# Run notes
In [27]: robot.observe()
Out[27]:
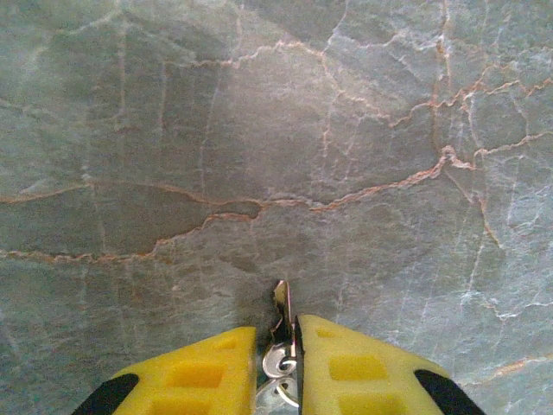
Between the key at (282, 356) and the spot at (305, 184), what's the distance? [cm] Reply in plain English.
About 5.0 cm apart.
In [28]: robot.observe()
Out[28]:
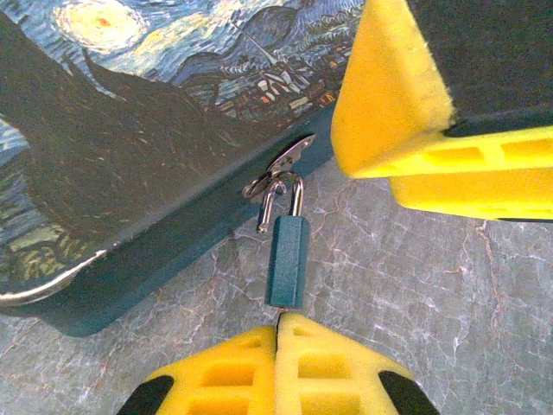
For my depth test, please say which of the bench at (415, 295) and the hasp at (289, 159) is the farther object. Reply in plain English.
Probably the bench.
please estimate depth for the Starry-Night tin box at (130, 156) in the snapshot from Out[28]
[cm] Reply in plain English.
8.5 cm from the camera.
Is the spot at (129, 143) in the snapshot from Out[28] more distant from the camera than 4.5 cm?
yep
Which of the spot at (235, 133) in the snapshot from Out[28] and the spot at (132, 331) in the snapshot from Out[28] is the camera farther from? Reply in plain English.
I'd go with the spot at (132, 331) in the snapshot from Out[28].
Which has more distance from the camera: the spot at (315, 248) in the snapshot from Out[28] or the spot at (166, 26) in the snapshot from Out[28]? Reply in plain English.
The spot at (315, 248) in the snapshot from Out[28] is deeper.
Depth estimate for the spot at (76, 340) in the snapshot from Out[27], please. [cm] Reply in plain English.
Its depth is about 7.8 cm.
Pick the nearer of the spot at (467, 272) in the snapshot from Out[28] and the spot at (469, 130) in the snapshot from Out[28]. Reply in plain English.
That would be the spot at (469, 130) in the snapshot from Out[28].
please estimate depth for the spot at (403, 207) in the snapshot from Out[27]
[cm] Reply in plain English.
Roughly 9.5 cm from the viewpoint.
